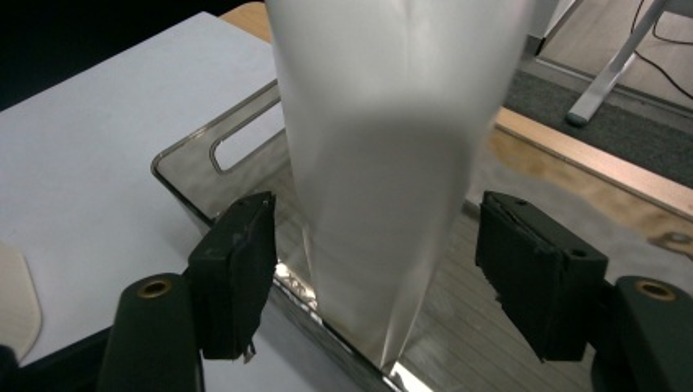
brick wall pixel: Not in the image.
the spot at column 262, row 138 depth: 0.31 metres.
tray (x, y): column 211, row 154
